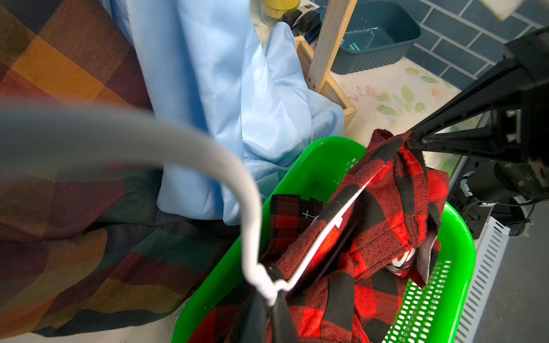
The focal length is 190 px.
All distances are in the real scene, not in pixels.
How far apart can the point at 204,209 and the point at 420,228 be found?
0.682 ft

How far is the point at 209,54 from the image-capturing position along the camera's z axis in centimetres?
8.1

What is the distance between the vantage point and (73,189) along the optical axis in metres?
0.156

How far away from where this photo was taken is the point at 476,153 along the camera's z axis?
0.169 metres

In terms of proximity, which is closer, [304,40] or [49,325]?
[49,325]

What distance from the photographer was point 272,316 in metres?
0.070

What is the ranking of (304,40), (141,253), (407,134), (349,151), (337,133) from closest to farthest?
(407,134) < (141,253) < (349,151) < (337,133) < (304,40)

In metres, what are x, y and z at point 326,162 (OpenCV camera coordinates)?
(0.098, -0.032, 0.323)

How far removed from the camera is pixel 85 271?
0.511ft

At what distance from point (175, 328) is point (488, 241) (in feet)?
1.822

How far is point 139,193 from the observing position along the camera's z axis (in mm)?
191

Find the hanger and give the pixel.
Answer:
[252, 208]

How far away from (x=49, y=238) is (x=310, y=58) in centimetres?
47.4

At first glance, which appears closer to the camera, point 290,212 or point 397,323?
point 290,212

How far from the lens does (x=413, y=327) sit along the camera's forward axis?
0.830 ft

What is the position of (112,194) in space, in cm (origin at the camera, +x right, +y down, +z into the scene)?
(-13.6, 0.9, 16.7)

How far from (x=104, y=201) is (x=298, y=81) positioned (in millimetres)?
392

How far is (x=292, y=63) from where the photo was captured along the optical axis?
42.0 cm
